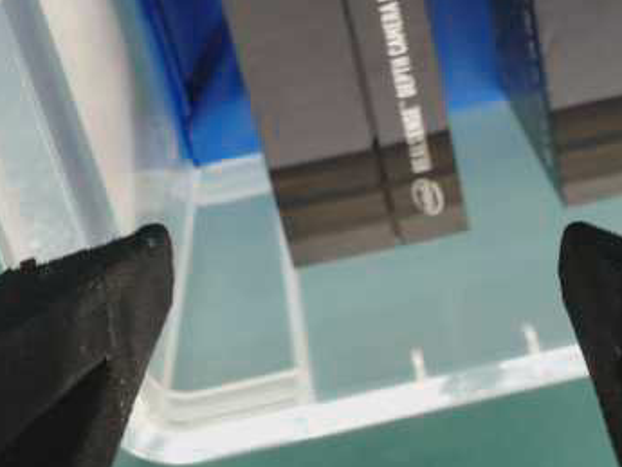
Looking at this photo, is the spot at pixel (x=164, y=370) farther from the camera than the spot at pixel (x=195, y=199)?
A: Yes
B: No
B: No
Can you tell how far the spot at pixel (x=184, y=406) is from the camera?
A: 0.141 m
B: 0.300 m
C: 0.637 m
B: 0.300 m
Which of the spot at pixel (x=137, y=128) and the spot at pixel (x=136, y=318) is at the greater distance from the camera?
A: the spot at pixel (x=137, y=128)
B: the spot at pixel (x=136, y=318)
A: the spot at pixel (x=137, y=128)
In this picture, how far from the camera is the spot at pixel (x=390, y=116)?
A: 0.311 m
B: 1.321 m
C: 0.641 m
A: 0.311 m
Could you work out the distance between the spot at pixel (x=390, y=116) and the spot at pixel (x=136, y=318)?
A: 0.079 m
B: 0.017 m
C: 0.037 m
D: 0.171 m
D: 0.171 m
